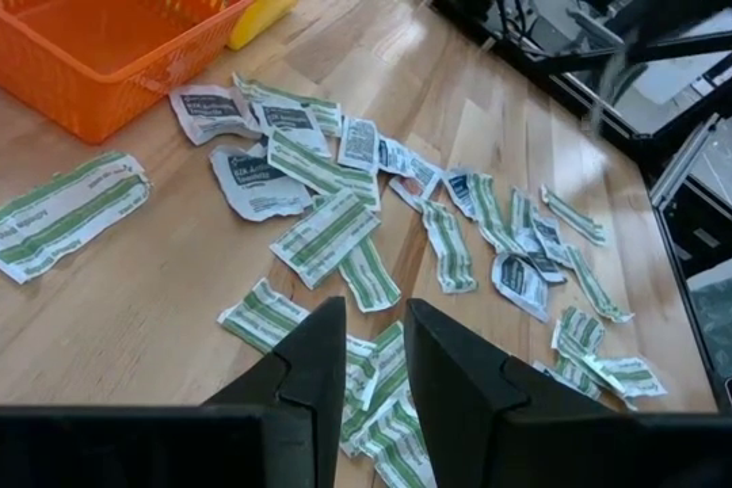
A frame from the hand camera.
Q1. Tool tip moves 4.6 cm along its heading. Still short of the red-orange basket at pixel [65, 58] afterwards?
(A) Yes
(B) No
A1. A

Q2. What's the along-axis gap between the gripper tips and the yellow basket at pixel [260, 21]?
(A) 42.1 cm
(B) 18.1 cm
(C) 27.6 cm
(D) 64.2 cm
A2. C

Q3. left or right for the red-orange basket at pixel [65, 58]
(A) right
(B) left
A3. B

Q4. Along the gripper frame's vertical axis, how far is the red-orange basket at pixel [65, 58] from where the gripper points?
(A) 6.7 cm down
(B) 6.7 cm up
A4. B

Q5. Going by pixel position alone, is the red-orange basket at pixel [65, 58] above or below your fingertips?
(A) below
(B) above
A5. B

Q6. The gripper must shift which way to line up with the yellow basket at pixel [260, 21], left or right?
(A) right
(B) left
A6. B

